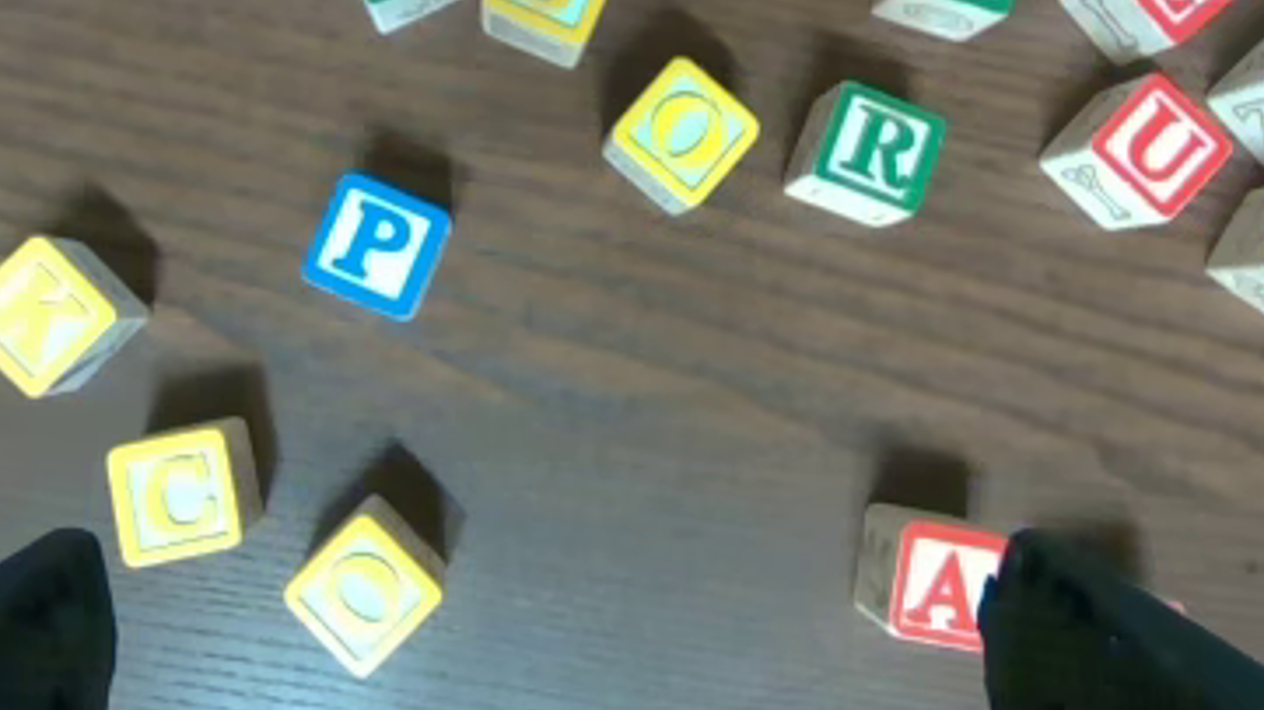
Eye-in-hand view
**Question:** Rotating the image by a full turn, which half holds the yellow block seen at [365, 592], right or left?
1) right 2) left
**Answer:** 2

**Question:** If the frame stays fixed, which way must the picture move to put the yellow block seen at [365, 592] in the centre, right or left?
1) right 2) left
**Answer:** 1

